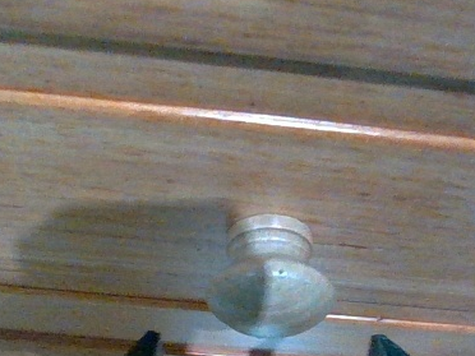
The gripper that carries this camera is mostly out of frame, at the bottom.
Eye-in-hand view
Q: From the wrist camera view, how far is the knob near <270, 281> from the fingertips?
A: About 0.019m from the knob near <270, 281>.
